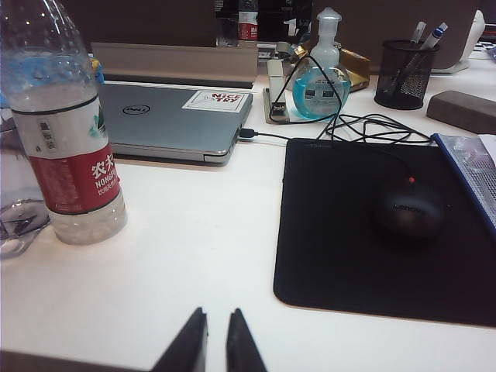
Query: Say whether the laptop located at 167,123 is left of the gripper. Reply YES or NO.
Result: YES
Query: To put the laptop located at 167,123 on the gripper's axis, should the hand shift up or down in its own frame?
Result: In the gripper's frame, the vertical direction toward the laptop located at 167,123 is down.
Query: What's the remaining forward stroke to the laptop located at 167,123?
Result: The laptop located at 167,123 lies ahead of the gripper tips, along the gripper axis, by 40.2cm.
